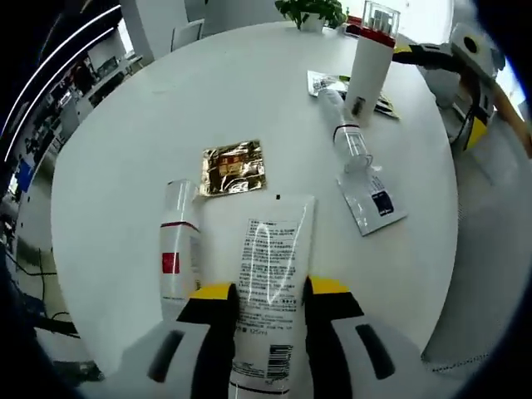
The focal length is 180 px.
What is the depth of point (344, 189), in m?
0.153
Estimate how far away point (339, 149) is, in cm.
16.6
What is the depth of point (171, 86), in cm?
29.4
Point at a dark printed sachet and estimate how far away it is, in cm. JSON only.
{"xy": [331, 82], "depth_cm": 25.1}
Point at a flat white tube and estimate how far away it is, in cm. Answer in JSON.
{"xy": [271, 274], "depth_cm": 12.3}
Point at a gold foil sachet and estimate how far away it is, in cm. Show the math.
Pixel: (233, 167)
Edge pixels: (202, 173), (264, 163)
Span in the image = sqrt((264 - 202)^2 + (173 - 163)^2) = 63 px
Physical span: about 6.4 cm
Distance = focal length * physical span / span in the image = 180 * 6.4 / 63 = 18.3 cm
